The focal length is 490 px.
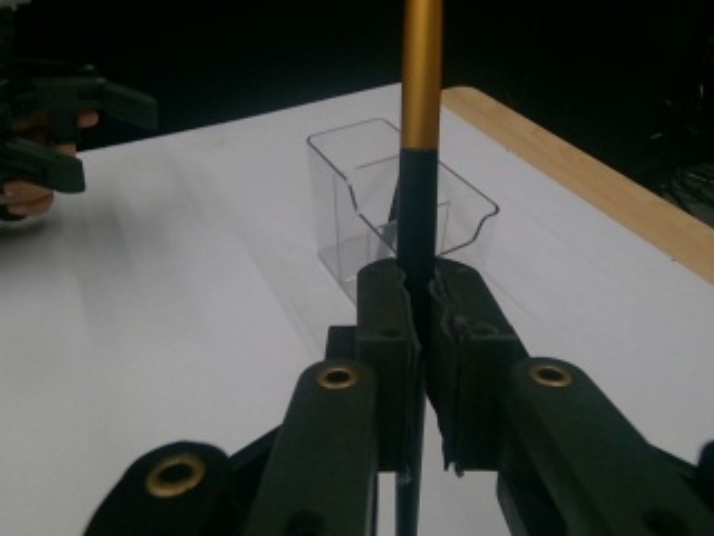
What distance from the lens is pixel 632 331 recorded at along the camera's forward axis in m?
0.330

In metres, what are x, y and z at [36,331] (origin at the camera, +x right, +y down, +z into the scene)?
(-0.217, 0.043, 0.334)

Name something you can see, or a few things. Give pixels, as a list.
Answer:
- clear two-compartment holder (362, 204)

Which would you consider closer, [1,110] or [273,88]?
[1,110]

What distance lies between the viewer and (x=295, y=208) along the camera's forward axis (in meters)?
0.435

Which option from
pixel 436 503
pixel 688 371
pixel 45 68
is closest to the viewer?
pixel 436 503

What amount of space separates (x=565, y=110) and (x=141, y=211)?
147.4 cm

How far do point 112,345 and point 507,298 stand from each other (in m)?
0.276

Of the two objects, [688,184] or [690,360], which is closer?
[690,360]

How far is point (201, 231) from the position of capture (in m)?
0.412

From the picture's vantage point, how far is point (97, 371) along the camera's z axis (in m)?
0.310

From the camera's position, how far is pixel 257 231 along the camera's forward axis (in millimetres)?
412

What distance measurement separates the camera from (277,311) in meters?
0.347

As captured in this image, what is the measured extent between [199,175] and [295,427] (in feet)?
1.486

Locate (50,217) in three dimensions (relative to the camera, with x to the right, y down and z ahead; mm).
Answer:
(-264, -43, 424)

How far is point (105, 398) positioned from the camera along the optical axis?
29.6 centimetres

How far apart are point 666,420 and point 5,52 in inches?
19.04

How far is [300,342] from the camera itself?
0.326m
